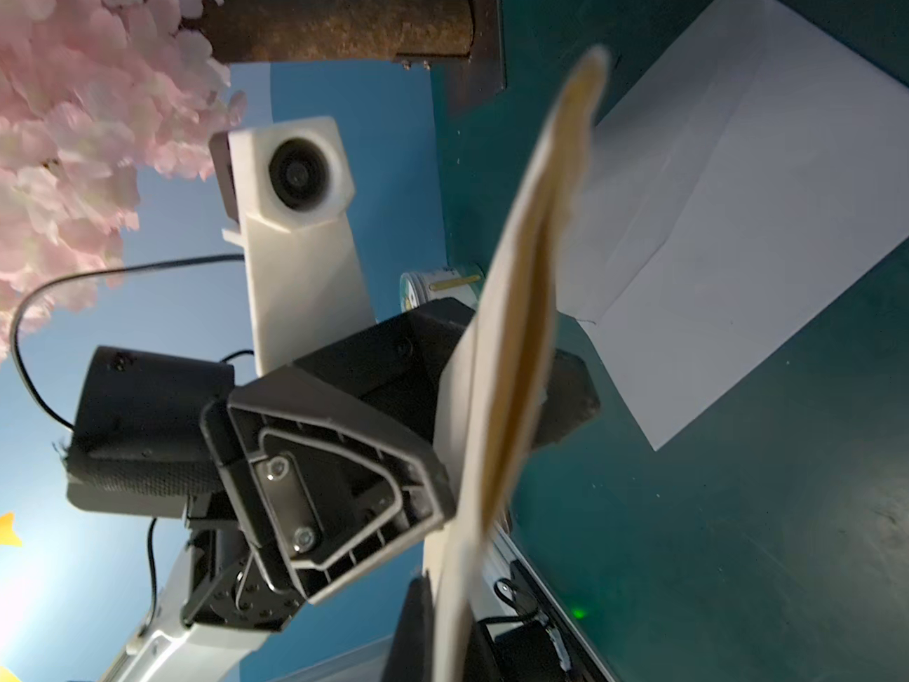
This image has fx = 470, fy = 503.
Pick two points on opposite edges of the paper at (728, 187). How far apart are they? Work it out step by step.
Physical size ≈ 15.4 cm
Edges: (638, 81), (829, 304)
Size in pixels = sqrt((829 - 638)^2 + (304 - 81)^2) = 294 px
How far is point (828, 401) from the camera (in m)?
0.21
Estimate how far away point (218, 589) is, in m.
0.25
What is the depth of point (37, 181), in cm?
27.0
